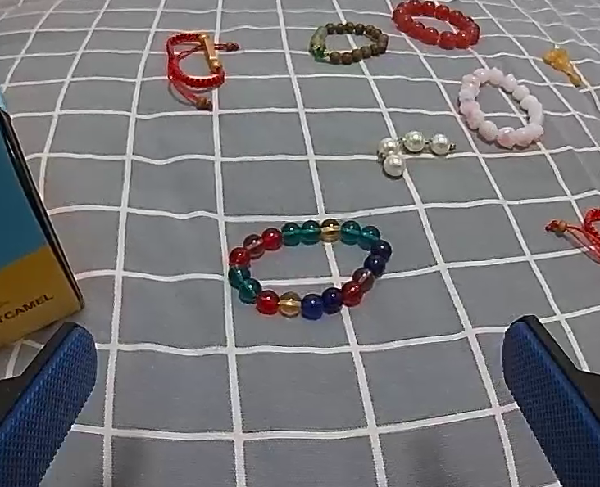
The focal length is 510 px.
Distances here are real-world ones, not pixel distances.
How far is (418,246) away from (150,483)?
0.516ft

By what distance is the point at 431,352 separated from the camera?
0.653 feet

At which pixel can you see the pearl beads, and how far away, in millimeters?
[414, 140], 270 millimeters

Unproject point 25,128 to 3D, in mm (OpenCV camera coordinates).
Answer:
(-164, -65, 263)

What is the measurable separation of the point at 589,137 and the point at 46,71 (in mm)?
379

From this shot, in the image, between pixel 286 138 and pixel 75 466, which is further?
pixel 286 138

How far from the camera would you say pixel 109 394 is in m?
0.179

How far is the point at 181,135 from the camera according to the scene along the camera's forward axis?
0.886 feet

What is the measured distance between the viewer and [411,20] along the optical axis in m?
0.377

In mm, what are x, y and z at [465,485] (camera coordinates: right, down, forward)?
(59, 90, 162)

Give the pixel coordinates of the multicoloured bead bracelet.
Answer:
[309,268]

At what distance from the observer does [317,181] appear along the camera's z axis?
0.257m

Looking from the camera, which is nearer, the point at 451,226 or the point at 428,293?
the point at 428,293

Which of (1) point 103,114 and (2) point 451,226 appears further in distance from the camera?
(1) point 103,114

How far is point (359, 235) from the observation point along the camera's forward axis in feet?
0.775

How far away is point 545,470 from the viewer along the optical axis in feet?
0.536

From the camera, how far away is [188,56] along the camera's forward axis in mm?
322

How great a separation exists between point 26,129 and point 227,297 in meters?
0.166

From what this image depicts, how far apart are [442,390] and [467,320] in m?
0.037
